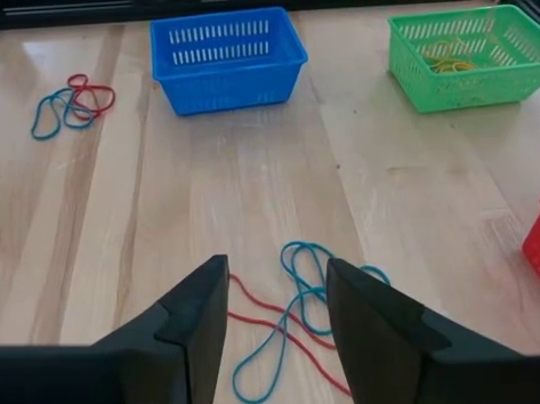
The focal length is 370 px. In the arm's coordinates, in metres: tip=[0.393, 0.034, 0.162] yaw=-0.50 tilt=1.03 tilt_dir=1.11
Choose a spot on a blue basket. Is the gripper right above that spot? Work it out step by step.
Blue basket: at (230, 56)
Where the gripper would land: (281, 393)
Gap right in the picture: about -0.040 m
Gap up in the picture: about 0.372 m
Picture right, in the arm's axes = (cos(yaw), sin(yaw)) = (cos(-0.50), sin(-0.50)) = (0.878, -0.479)
Picture up, in the arm's axes = (-sin(yaw), cos(yaw)) = (0.479, 0.878)
Move = gap right * picture right + gap up * picture up = -0.040 * (0.878, -0.479) + 0.372 * (0.479, 0.878) = (0.143, 0.346) m
Target = tip + move = (0.393, 0.034) + (0.143, 0.346) = (0.536, 0.380) m
Length of the move = sqrt(0.143^2 + 0.346^2) = 0.374 m
Lined up (within 0.02 m)? 0.374 >= 0.02, so no
